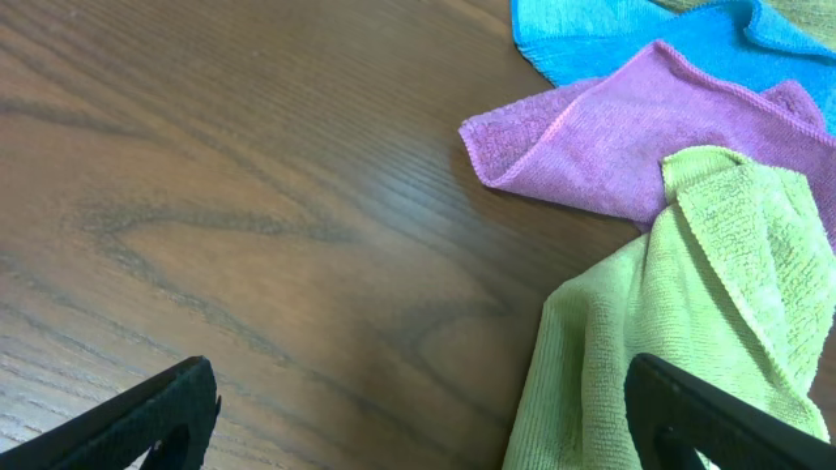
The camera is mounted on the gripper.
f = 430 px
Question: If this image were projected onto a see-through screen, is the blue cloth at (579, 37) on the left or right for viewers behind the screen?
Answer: Left

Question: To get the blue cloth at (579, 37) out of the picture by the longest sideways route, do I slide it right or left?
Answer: Left

